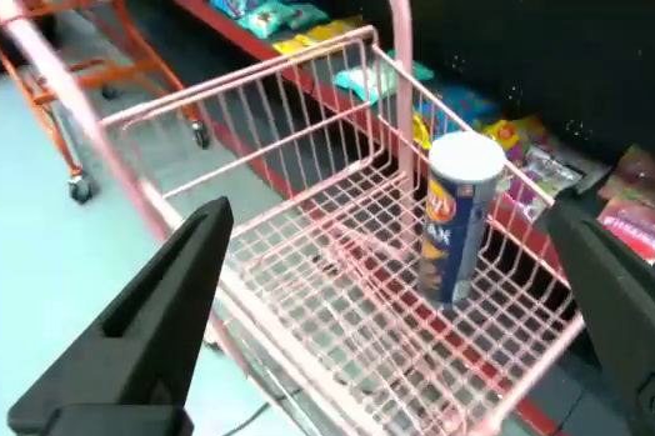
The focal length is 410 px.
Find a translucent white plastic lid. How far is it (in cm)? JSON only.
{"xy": [466, 155], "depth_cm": 35.9}
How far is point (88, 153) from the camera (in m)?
1.53
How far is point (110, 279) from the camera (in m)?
1.24
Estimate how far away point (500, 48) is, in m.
0.87
